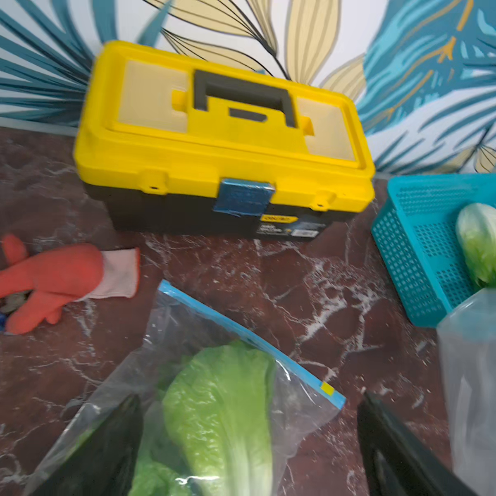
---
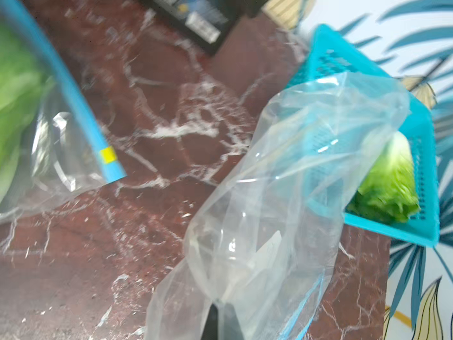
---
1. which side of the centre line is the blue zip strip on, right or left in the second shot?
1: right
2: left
2: left
